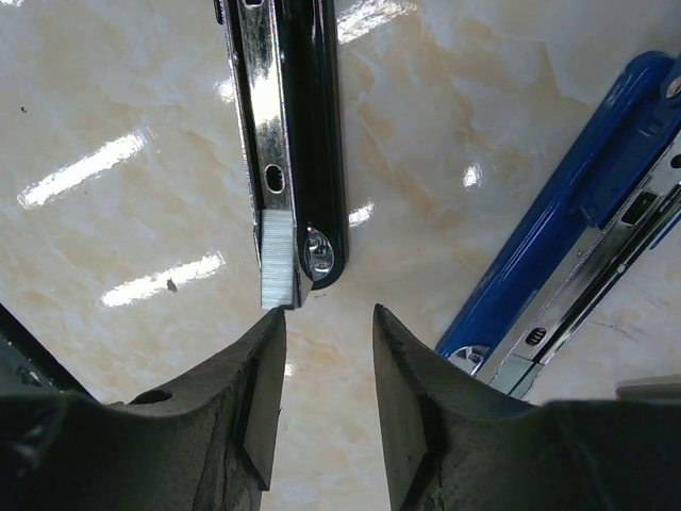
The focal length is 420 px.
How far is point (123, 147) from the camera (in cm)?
17.4
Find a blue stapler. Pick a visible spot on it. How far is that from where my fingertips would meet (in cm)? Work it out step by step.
Where the fingertips would meet: at (329, 315), depth ≈ 14.9 cm
Blue stapler: at (609, 204), depth ≈ 12.2 cm
Ahead = object depth - fingertip depth = 12.2 - 14.9 = -2.7 cm
Right of the fingertips ≈ 8.3 cm
Down from the fingertips ≈ -3.6 cm
Straight-line distance = sqrt(ahead^2 + right^2 + down^2) = sqrt((-2.7)^2 + 8.3^2 + (-3.6)^2) = 9.4 cm
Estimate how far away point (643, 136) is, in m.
0.117
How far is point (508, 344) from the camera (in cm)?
16.1
